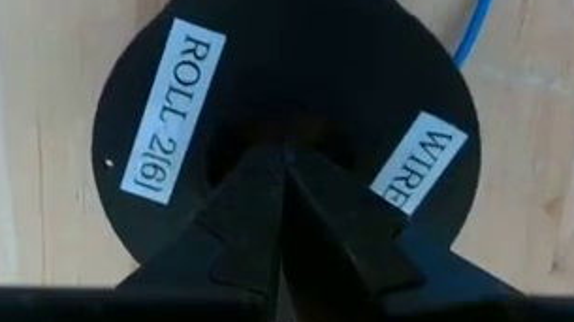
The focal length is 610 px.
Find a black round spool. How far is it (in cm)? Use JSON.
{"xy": [334, 68], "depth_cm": 11.5}
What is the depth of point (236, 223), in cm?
7.3
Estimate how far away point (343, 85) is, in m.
0.12
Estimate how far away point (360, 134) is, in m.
0.12
